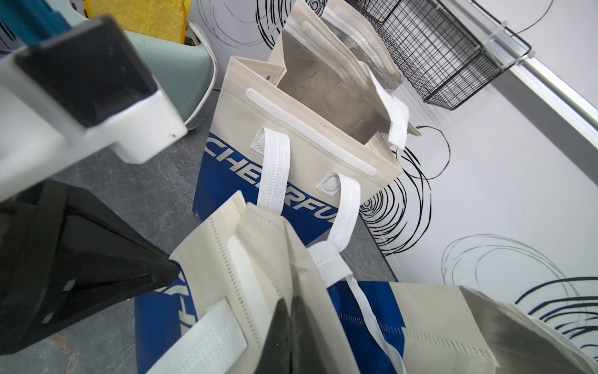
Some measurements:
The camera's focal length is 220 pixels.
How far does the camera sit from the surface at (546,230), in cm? Around 40.6 centimetres.
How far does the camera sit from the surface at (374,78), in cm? Around 22.3 centimetres.
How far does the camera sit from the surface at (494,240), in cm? Around 45.9 centimetres.
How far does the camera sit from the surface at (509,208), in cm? Around 43.8 centimetres.
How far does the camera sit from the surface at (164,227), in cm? Around 32.8 centimetres.
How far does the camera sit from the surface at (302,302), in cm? Around 8.9 centimetres.
